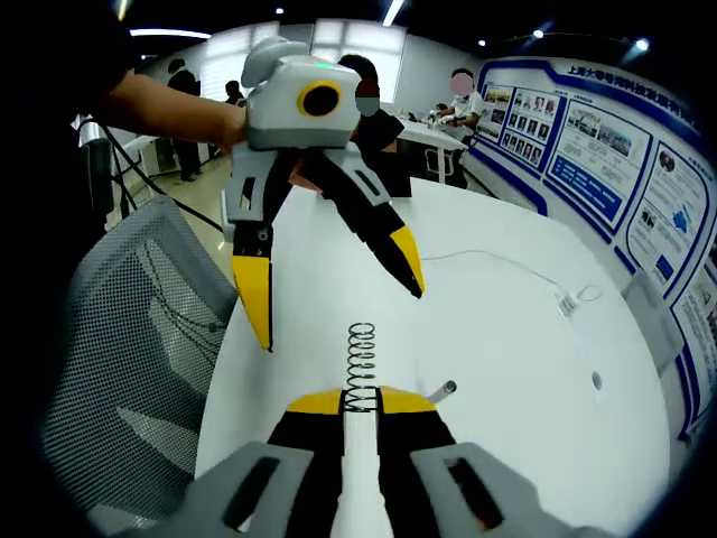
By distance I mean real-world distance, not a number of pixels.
direct distance the point at (285, 460)–the point at (513, 295): 430 mm.
farther one between the point at (465, 277) and the point at (351, 439): The point at (465, 277).
spatial distance the point at (351, 439) to the point at (184, 177): 3383 mm.
the point at (345, 342) observed depth: 259 mm.
closest between the point at (184, 177) and the point at (513, 295): The point at (513, 295).
nearer of the point at (285, 460) and the point at (247, 437): The point at (285, 460).
